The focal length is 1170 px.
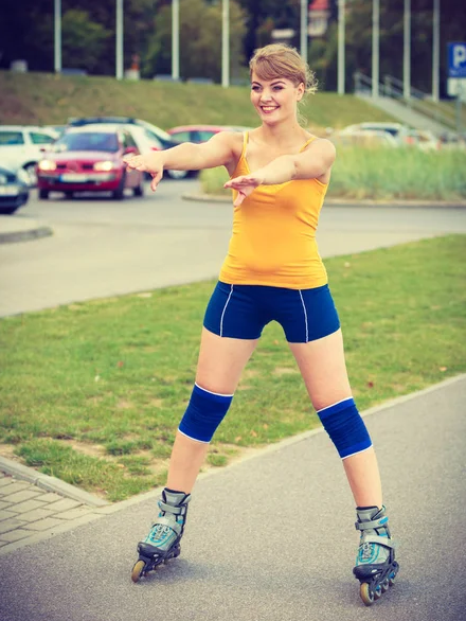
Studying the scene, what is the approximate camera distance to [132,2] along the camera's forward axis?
77.4 meters

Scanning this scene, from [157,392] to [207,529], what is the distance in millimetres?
2565

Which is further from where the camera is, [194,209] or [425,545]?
[194,209]

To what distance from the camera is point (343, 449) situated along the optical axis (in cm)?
421

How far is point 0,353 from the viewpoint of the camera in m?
8.52

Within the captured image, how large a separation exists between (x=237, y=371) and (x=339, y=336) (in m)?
0.39

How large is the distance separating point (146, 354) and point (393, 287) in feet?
14.5

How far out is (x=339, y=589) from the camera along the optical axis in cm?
420

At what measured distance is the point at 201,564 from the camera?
444cm

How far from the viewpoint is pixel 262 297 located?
13.5 ft

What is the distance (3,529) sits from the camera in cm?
479

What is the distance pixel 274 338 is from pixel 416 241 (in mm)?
8312

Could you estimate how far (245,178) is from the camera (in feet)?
12.1

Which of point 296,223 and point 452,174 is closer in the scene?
point 296,223

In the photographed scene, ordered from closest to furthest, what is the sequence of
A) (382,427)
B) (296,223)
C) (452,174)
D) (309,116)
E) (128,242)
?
1. (296,223)
2. (382,427)
3. (128,242)
4. (452,174)
5. (309,116)

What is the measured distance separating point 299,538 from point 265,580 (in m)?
0.51

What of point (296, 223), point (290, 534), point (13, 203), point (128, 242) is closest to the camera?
point (296, 223)

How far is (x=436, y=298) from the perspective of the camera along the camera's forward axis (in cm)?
1159

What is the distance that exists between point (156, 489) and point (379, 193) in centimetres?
2201

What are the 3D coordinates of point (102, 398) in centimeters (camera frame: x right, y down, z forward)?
(-80, 54, 717)

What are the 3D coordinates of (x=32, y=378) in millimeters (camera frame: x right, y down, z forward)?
(-1309, 445, 7627)

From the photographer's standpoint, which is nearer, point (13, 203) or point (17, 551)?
point (17, 551)

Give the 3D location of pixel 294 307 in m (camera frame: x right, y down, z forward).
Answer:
(0.22, -0.01, 4.11)
